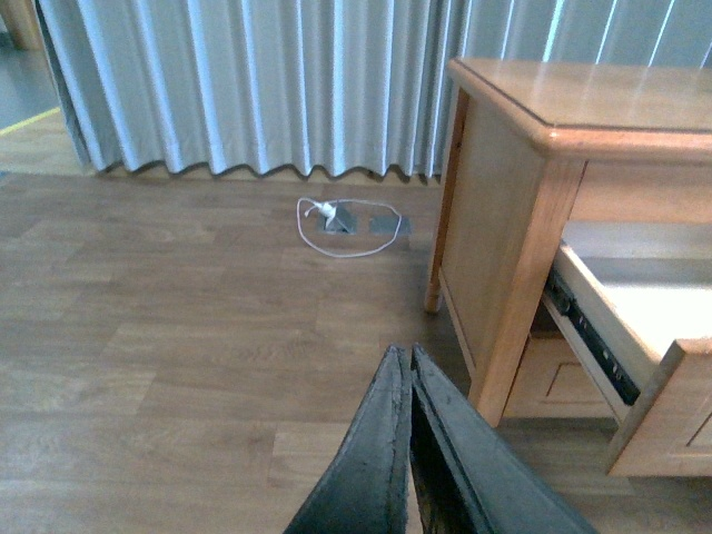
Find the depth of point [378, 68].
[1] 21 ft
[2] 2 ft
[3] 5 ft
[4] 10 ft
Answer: [3] 5 ft
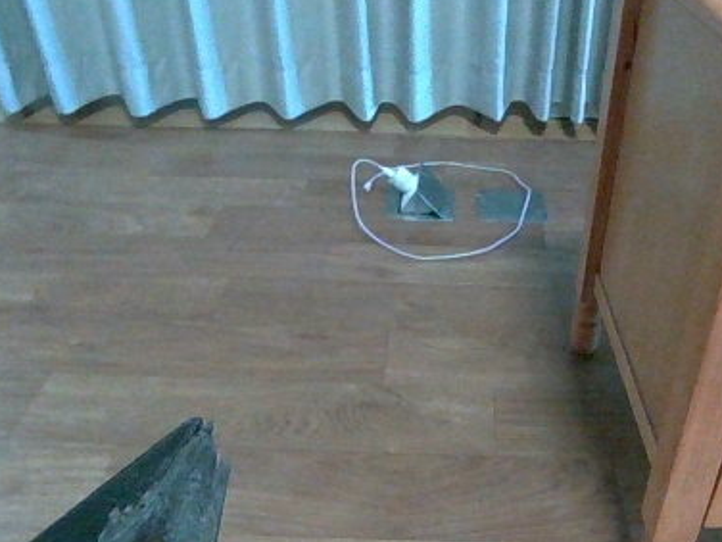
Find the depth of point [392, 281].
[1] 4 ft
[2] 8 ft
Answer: [1] 4 ft
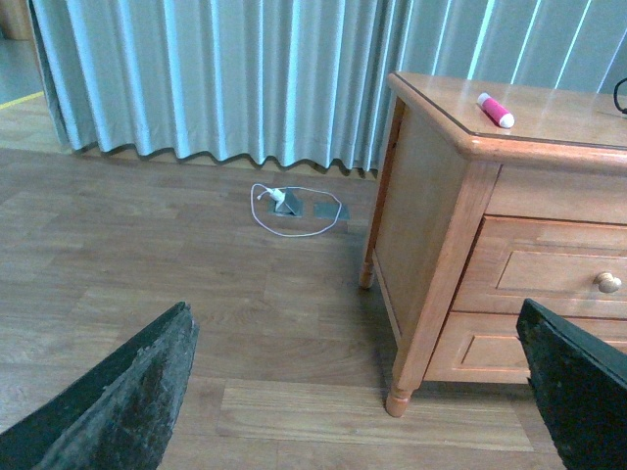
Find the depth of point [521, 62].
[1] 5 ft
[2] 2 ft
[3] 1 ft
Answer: [1] 5 ft
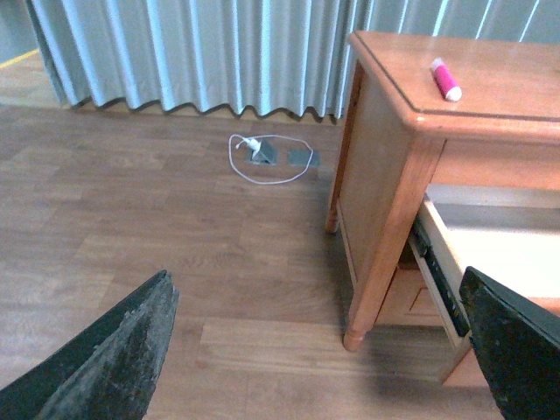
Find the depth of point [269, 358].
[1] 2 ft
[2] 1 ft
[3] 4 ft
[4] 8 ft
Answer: [1] 2 ft
